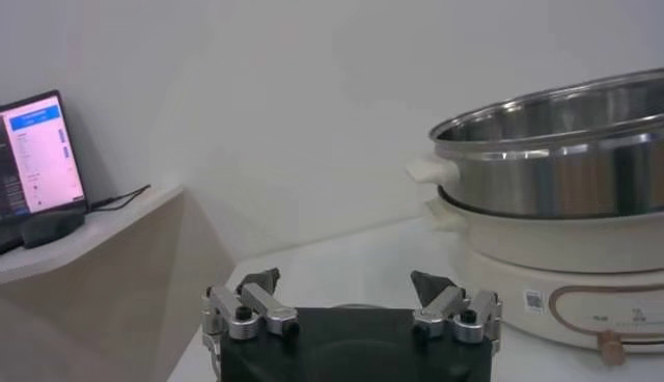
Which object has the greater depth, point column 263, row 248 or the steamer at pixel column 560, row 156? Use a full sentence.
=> Checking point column 263, row 248 against the steamer at pixel column 560, row 156, the farther from the camera turns out to be point column 263, row 248.
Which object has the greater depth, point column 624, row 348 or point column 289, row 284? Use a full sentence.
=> Checking point column 624, row 348 against point column 289, row 284, the farther from the camera turns out to be point column 289, row 284.
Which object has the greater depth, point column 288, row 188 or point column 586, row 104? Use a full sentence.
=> Checking point column 288, row 188 against point column 586, row 104, the farther from the camera turns out to be point column 288, row 188.
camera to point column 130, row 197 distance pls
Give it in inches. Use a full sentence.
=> The range from the camera to point column 130, row 197 is 27.9 in.
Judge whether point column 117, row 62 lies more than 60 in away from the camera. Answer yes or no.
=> No
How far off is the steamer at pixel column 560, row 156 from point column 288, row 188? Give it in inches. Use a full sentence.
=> The steamer at pixel column 560, row 156 lies at a distance from point column 288, row 188 of about 21.6 in.
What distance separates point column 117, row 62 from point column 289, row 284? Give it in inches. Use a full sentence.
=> The direct distance between point column 117, row 62 and point column 289, row 284 works out to 22.6 in.
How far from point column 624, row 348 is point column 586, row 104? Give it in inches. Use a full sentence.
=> The segment joining point column 586, row 104 and point column 624, row 348 has a length of 12.6 in.
